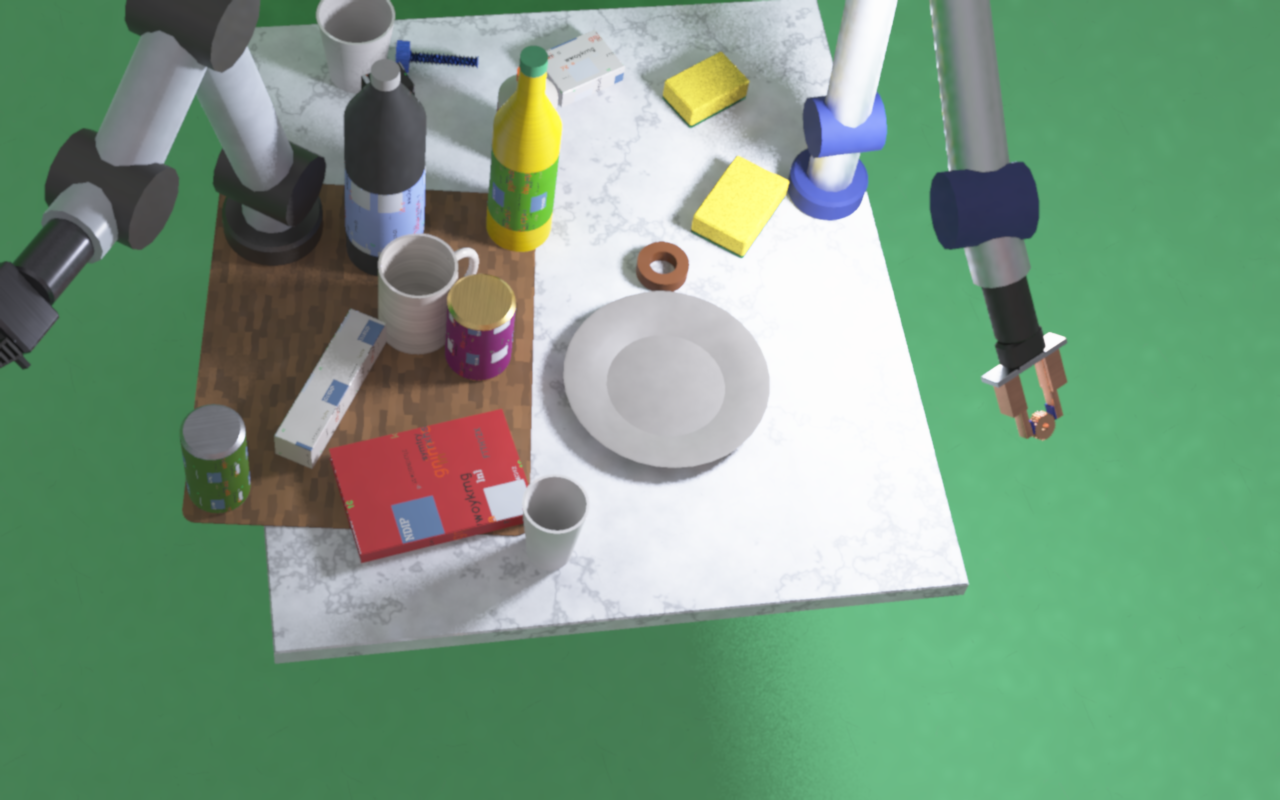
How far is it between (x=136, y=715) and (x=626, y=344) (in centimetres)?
96.5

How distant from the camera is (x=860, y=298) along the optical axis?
2566 millimetres

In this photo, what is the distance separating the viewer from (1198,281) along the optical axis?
11.682 feet

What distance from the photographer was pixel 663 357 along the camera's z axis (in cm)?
249.1

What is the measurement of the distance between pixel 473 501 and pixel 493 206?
0.363 meters

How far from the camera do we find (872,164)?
362.0cm

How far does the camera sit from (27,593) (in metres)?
3.066

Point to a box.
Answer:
(330, 388)

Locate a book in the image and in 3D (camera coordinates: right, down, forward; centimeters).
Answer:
[430,485], at (-22.4, 9.1, 235.3)

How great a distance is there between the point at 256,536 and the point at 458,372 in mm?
818

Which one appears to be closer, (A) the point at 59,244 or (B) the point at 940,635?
(A) the point at 59,244

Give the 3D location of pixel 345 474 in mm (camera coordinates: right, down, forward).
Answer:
(-314, 80, 2349)

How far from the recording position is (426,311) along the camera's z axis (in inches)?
94.16

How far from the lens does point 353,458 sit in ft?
7.744

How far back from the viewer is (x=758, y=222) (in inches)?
101.03

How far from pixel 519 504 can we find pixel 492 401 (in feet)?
0.475

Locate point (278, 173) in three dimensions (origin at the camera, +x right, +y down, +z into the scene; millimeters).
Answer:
(-391, -245, 2383)

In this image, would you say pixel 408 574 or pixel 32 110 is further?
pixel 32 110

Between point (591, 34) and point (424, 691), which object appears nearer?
point (591, 34)
